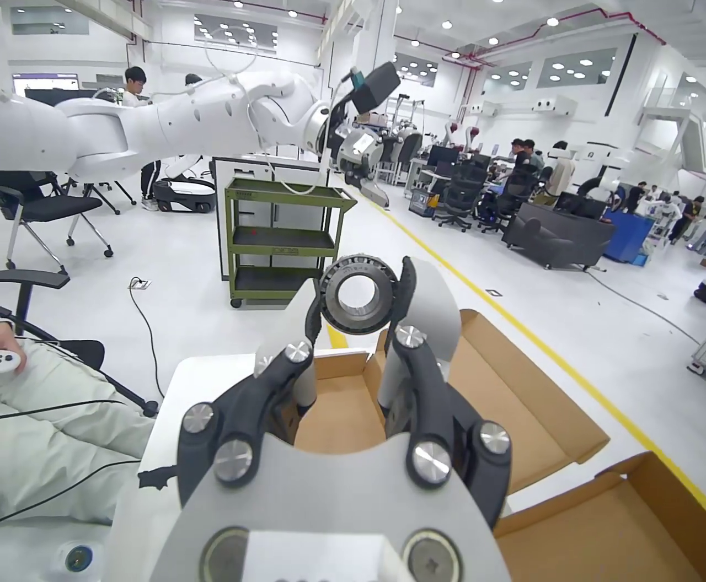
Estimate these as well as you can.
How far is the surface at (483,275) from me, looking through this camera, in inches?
around 96.5 in
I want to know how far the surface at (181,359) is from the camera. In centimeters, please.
around 122.9 cm
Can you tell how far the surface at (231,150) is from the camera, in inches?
around 17.3 in
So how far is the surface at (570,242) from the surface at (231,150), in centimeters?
around 331.3 cm
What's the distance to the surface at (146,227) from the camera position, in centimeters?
around 239.2 cm
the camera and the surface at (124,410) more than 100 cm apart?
no
